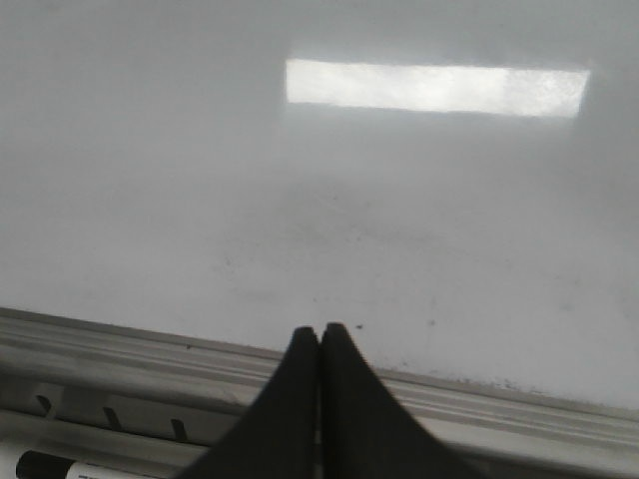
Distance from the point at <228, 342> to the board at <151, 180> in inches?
2.7
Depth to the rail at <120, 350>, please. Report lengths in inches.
6.6
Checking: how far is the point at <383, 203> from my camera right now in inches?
7.2
